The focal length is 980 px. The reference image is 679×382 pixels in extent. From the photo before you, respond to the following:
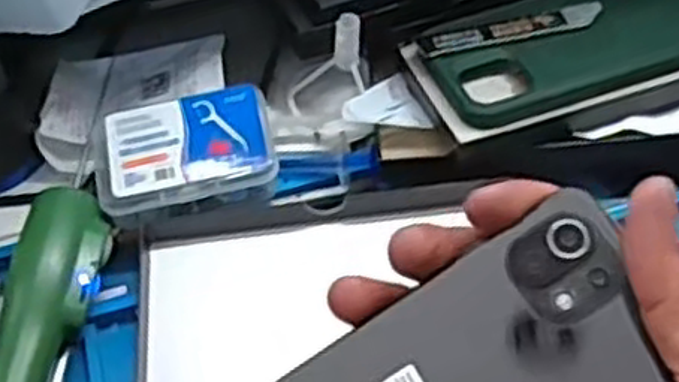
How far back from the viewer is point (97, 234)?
0.450 metres

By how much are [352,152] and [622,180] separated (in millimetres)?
134

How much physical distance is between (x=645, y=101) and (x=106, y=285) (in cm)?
27.4

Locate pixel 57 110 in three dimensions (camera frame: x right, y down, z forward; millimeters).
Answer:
(-149, -43, 512)

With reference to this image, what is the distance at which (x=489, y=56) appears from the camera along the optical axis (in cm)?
49.5

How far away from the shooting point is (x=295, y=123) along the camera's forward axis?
52.6cm

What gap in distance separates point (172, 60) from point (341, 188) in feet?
0.387

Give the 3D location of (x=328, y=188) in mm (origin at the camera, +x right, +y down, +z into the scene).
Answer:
(-6, -2, 486)

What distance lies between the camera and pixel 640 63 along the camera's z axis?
48.3 cm

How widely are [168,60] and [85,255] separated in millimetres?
126

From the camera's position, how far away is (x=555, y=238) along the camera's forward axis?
0.323 m

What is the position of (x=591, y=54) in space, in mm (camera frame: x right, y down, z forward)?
(124, -68, 486)

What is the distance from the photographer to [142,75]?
519mm

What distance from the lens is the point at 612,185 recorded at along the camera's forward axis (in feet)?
1.613

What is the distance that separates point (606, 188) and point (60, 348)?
0.270 m

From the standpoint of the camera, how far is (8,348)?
41.4 centimetres

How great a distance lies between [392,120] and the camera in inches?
19.30
